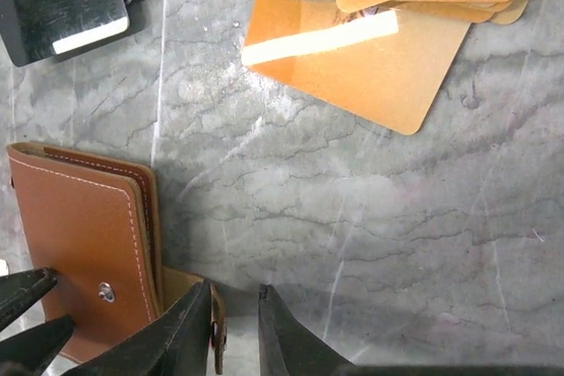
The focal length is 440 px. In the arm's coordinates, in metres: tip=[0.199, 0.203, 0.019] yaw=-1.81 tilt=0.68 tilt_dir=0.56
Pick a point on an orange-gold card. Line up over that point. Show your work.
Orange-gold card: pixel (366, 59)
Going straight down, the gripper lands at: (249, 277)
Gap right in the image: about 0.035 m
Gap up in the image: about 0.073 m
Image right, in the arm's axes = (cos(yaw), sin(yaw)) = (cos(-1.81), sin(-1.81)) = (-0.237, -0.972)
Image up, in the arm's axes = (-sin(yaw), cos(yaw)) = (0.972, -0.237)
Move = gap right * image right + gap up * image up = 0.035 * (-0.237, -0.972) + 0.073 * (0.972, -0.237) = (0.063, -0.051) m
New position = tip + move = (0.199, 0.203) + (0.063, -0.051) = (0.262, 0.152) m
Length of the move = sqrt(0.063^2 + (-0.051)^2) = 0.081 m
Already lined up (within 0.02 m)? 0.081 >= 0.02, so no
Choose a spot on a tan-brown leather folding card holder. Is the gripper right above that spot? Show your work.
Tan-brown leather folding card holder: pixel (87, 194)
Going straight down, the gripper lands at: (249, 277)
Gap right in the image: about -0.055 m
Gap up in the image: about 0.028 m
Image right, in the arm's axes = (cos(yaw), sin(yaw)) = (cos(-1.81), sin(-1.81)) = (-0.237, -0.972)
Image up, in the arm's axes = (-sin(yaw), cos(yaw)) = (0.972, -0.237)
Move = gap right * image right + gap up * image up = -0.055 * (-0.237, -0.972) + 0.028 * (0.972, -0.237) = (0.040, 0.047) m
New position = tip + move = (0.199, 0.203) + (0.040, 0.047) = (0.239, 0.250) m
Length of the move = sqrt(0.040^2 + 0.047^2) = 0.062 m
Lined up (within 0.02 m)? 0.062 >= 0.02, so no
